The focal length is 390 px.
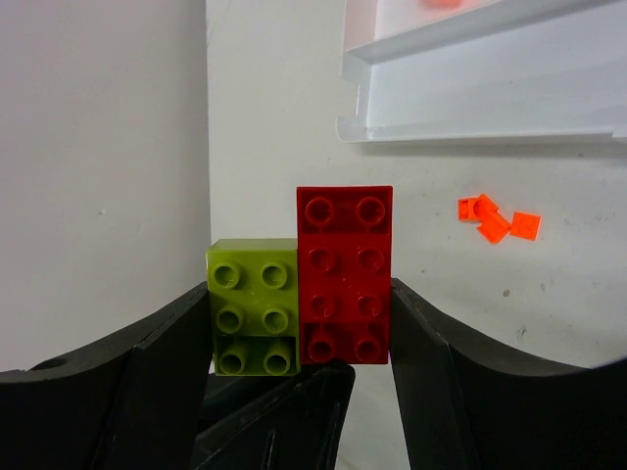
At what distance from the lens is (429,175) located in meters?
0.309

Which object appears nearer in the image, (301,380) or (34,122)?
(301,380)

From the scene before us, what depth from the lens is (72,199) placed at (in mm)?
620

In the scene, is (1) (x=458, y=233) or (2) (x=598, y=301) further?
(1) (x=458, y=233)

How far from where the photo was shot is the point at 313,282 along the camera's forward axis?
0.129m

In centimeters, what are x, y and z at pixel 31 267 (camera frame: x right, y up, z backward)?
(-43.7, -4.6, -59.0)

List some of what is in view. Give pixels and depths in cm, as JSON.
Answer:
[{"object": "lime green brick", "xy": [254, 305], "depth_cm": 13.0}, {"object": "red brick", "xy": [343, 274], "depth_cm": 12.9}]

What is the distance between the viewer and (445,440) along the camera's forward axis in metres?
0.079

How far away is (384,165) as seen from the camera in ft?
1.142

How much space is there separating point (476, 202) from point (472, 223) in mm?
17

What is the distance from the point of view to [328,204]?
0.127 metres

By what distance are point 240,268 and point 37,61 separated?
26.27 inches

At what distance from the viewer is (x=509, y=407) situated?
52 millimetres

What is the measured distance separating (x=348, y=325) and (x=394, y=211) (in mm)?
223

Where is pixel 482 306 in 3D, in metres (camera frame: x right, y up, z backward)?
(0.120, -0.050, -0.277)

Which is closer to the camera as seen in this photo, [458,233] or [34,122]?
[458,233]

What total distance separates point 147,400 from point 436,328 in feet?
0.225

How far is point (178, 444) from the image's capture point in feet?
0.336
